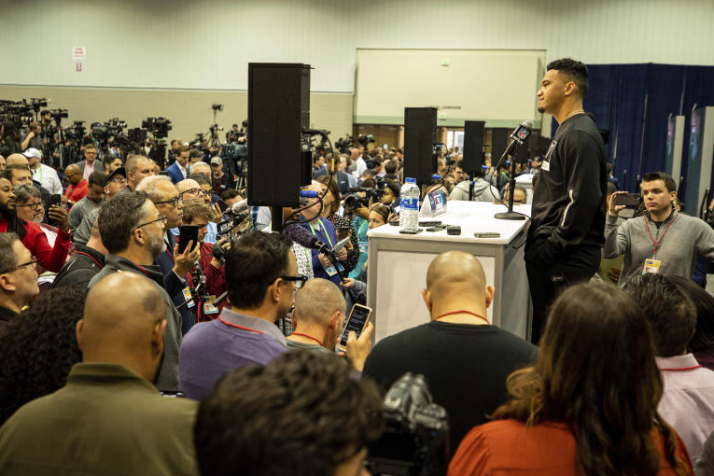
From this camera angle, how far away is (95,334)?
1.58 metres

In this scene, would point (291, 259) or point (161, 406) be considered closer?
point (161, 406)

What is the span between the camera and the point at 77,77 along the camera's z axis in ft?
61.8

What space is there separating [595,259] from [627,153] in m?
14.2

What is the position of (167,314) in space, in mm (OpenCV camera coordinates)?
(-666, 267, 2585)

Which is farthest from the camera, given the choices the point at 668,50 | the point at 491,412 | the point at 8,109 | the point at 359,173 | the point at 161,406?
the point at 668,50

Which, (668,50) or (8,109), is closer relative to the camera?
(8,109)

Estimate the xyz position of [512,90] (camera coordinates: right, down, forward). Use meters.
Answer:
(3.58, -3.40, 16.96)

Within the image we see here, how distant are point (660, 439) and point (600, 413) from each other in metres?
0.18

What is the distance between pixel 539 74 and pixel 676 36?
2962 millimetres

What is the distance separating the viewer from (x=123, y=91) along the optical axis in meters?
18.7

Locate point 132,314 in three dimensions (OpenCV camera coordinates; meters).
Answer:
(-0.49, 0.16, 1.59)

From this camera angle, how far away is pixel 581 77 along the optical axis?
3.47 m

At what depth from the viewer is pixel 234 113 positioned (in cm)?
1854

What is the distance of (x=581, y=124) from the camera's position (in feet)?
11.1

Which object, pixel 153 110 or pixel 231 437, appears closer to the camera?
pixel 231 437

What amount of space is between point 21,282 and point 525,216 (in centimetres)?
290

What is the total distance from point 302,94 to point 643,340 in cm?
203

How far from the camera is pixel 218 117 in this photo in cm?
1854

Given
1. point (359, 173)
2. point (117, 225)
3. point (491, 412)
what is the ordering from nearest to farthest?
point (491, 412)
point (117, 225)
point (359, 173)

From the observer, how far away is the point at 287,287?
237cm

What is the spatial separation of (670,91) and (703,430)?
1566 cm

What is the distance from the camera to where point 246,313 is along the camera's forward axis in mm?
2307
